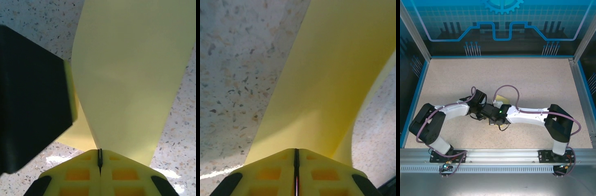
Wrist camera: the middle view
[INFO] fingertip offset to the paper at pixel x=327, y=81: Right by 0.8 in, up by 1.2 in, forward by 1.5 in
